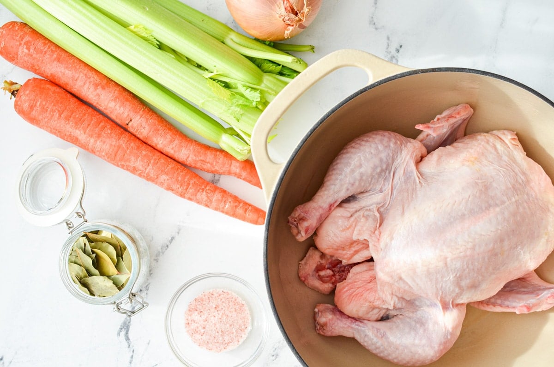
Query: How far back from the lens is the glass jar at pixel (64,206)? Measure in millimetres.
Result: 553 mm
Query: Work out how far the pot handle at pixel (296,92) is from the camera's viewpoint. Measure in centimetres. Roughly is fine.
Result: 47 cm
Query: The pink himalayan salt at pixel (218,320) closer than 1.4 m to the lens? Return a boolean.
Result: true
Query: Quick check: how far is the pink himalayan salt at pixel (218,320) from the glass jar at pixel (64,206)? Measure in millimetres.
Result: 152 mm
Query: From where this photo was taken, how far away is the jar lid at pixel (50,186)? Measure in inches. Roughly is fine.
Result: 23 in
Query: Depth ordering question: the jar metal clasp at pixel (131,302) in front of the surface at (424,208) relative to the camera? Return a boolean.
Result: false
